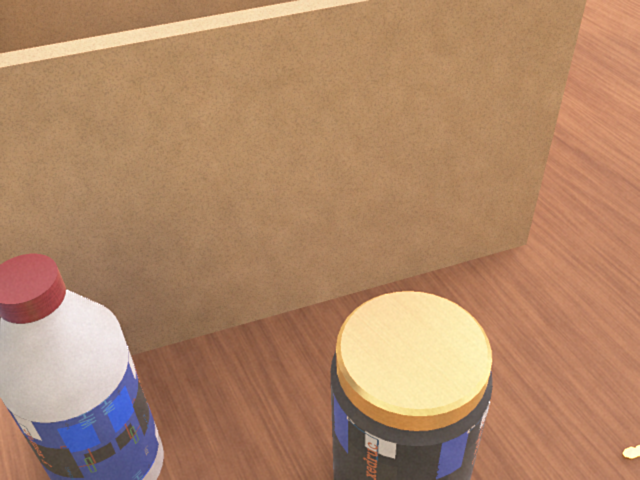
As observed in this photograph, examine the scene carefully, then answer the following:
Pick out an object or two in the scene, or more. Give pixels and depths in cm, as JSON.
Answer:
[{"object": "jar", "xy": [409, 390], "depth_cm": 28.2}]

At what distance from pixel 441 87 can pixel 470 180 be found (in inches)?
3.29

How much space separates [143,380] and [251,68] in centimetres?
22.0

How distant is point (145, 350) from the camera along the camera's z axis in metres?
0.468

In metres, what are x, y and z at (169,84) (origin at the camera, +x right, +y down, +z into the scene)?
(-0.075, -0.078, 0.346)

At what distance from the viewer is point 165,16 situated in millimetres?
576

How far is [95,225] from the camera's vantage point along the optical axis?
0.387 meters

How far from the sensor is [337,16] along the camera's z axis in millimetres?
352

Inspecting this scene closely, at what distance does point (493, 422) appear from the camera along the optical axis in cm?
42.2

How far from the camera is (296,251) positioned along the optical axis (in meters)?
0.454

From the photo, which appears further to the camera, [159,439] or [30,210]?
[159,439]

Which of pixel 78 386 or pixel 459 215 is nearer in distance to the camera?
pixel 78 386

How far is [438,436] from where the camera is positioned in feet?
0.940

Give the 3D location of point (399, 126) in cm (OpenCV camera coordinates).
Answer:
(4.8, -6.8, 41.3)

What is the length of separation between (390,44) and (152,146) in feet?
0.456

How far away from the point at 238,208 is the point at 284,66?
94 mm

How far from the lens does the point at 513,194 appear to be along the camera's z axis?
0.489 meters

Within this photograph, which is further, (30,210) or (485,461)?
(485,461)
